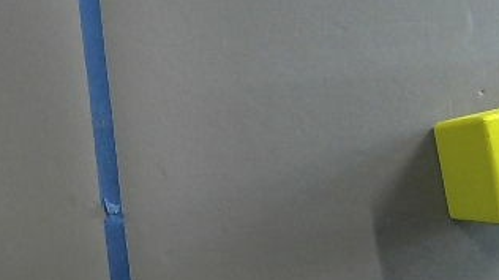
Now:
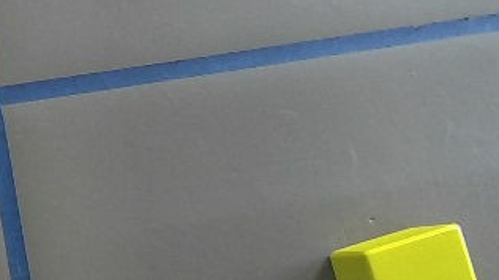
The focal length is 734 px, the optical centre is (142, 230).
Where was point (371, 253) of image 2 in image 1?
[490, 120]
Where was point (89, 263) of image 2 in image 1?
[176, 117]
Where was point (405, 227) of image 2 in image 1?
out of view
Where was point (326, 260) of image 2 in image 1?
[428, 132]
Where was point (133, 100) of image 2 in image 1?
out of view
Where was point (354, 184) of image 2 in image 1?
[467, 51]
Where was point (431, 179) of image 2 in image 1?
out of view
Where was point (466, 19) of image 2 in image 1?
out of view
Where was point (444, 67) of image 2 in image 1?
out of view
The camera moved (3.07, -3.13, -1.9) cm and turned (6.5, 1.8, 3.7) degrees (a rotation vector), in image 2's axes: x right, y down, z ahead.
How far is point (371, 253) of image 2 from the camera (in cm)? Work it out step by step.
Same point in image 1: (490, 120)
Lens distortion: small
Without the rotation = (490, 120) rotated by (-6.5, -1.8, -3.7) degrees = (453, 184)
Shift in x = 453 - 371 = 82 px
Pixels from centre = 453 - 142 = 311 px
Depth = (focal length × move right - pixels from centre × move ahead) / shift = (734 × 3.07 - 311 × (-1.9)) / 82 = (2253.38 - (-590.9)) / 82 = 2844.28 / 82 = 34.7 cm
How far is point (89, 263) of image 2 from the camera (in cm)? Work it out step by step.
Same point in image 1: (176, 117)
Lens distortion: small
Without the rotation = (176, 117) rotated by (-6.5, -1.8, -3.7) degrees = (148, 200)
Shift in y = 200 - 263 = -63 px
Pixels from centre = 200 - 230 = -30 px
Depth = (focal length × move down - pixels from centre × move ahead) / shift = (734 × (-3.13) - (-30) × (-1.9)) / (-63) = (-2297.42 - 57) / (-63) = -2354.42 / (-63) = 37.4 cm
